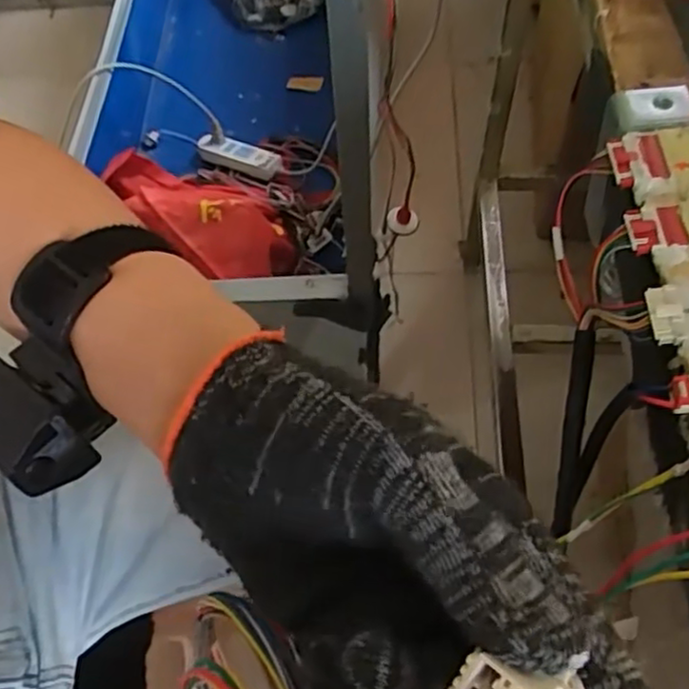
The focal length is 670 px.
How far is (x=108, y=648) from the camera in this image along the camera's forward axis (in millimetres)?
591

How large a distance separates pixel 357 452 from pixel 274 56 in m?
1.52

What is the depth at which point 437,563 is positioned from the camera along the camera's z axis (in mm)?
154

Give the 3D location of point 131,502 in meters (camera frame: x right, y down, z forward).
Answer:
(-0.151, 0.113, 0.478)

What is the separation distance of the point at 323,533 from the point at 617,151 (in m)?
0.26

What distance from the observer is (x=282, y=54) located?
1.51 meters

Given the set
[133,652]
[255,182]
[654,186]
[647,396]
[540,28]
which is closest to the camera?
[647,396]

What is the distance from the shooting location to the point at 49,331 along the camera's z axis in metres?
0.24

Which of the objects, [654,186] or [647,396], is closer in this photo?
[647,396]

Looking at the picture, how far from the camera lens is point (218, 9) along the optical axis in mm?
1581

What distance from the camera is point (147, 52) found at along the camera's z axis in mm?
1505

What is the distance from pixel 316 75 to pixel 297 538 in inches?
55.24

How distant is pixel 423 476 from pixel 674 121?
0.29 m

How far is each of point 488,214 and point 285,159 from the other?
44.9 cm

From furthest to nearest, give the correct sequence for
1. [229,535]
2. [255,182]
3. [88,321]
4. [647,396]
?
[255,182] > [647,396] > [88,321] > [229,535]

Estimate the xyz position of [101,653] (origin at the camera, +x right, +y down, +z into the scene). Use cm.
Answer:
(-21.5, 27.4, 59.1)

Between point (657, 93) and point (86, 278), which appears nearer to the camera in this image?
point (86, 278)

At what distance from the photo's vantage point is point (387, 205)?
786 millimetres

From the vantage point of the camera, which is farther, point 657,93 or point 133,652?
point 133,652

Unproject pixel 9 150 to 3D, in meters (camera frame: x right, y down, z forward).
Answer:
(-0.140, -0.081, 0.288)

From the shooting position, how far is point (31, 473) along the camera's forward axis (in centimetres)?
23.8

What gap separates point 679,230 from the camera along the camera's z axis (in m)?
0.31
